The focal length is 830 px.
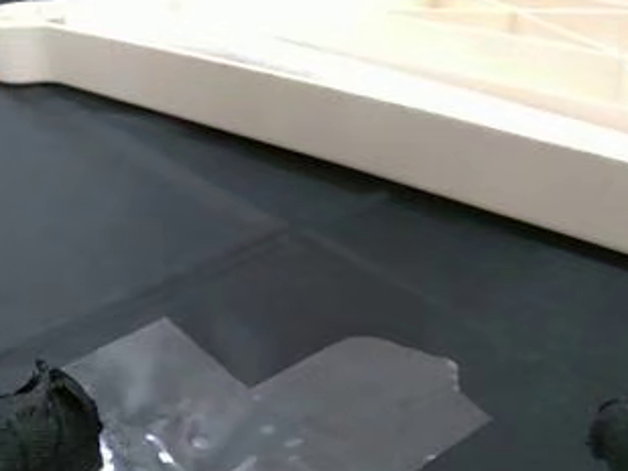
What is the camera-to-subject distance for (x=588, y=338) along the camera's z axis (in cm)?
25.5

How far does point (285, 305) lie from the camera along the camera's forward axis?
27.6 cm

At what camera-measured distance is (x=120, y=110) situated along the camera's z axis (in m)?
0.437

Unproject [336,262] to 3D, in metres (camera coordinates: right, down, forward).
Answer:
(0.008, 0.010, 0.301)

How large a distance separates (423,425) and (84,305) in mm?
124

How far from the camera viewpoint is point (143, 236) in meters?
0.320

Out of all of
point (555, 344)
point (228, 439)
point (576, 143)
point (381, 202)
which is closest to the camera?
point (228, 439)

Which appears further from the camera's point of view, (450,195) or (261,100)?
(261,100)

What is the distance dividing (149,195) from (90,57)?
5.24 inches

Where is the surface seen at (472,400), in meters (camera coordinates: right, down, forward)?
(0.045, 0.047, 0.232)

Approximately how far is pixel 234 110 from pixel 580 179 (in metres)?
0.167

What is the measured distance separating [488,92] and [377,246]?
3.85 inches

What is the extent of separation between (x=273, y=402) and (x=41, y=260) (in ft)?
0.396

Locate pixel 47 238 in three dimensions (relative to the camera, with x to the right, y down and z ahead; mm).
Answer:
(-103, 1, 319)

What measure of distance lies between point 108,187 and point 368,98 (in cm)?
11.7

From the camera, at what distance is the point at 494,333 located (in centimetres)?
25.9

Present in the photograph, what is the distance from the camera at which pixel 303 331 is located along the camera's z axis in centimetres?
26.3

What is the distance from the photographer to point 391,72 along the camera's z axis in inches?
14.93

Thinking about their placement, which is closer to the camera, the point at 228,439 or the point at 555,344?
the point at 228,439

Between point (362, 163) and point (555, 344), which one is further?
point (362, 163)

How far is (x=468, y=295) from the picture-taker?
279mm

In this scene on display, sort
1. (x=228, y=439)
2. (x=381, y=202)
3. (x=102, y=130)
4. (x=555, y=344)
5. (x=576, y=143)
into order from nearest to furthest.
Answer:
(x=228, y=439)
(x=555, y=344)
(x=576, y=143)
(x=381, y=202)
(x=102, y=130)

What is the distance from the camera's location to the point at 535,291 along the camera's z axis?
0.280 m
